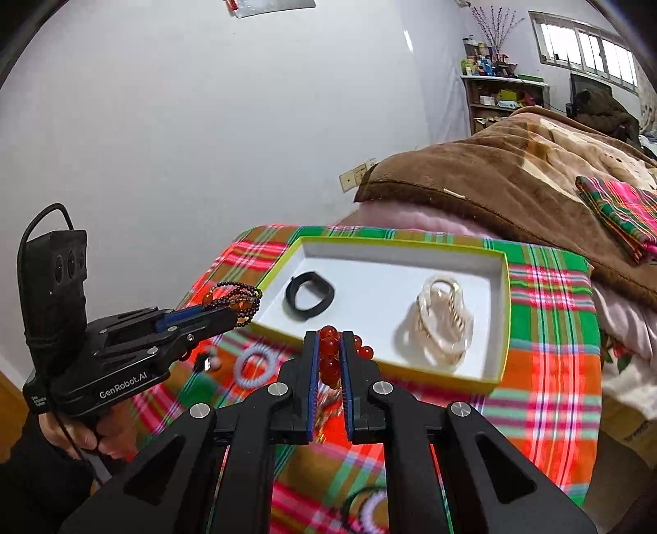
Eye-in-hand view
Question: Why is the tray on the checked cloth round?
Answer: The tray isn't round; it is rectangular.

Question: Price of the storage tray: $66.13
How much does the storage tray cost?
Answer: $66.13

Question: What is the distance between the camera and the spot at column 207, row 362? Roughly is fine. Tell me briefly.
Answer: 275 millimetres or so.

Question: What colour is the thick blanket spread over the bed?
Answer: Mostly brown

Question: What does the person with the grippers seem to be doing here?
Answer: They seem to be using hand-held grippers to pick up and sort hair ties and beaded bands around a tray.

